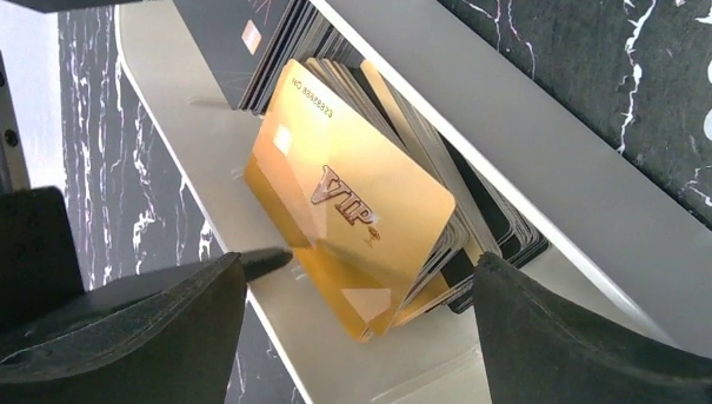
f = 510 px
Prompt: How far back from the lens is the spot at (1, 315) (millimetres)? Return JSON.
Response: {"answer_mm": 149}

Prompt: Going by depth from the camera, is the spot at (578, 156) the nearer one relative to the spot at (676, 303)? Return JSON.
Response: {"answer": false}

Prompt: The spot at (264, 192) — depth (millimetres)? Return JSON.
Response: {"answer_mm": 200}

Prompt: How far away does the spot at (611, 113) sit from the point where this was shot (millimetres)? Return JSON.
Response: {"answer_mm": 161}

